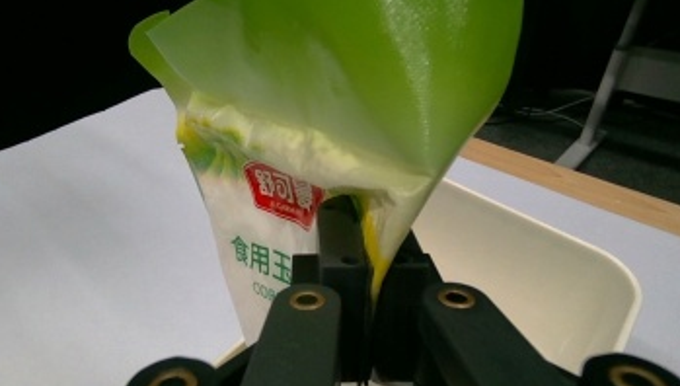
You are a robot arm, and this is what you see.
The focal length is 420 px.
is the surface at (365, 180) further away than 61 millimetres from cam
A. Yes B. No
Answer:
A. Yes
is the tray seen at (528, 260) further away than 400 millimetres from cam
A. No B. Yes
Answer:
A. No
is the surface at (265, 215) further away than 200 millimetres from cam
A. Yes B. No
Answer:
B. No
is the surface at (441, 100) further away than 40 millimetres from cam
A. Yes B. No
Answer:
A. Yes
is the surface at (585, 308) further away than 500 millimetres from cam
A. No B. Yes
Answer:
A. No
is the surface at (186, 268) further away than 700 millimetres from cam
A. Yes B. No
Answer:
B. No
